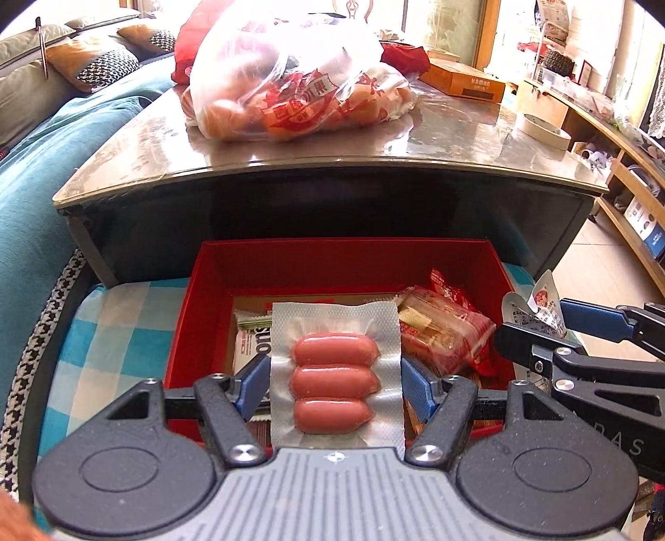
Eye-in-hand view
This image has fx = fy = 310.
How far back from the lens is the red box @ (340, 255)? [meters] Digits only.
0.291
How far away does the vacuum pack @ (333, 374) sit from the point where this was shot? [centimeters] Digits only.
13.7
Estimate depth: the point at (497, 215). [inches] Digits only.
11.9
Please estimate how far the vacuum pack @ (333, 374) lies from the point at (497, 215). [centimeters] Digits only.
27.1
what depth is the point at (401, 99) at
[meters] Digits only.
0.294
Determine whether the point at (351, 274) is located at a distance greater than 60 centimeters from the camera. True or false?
False
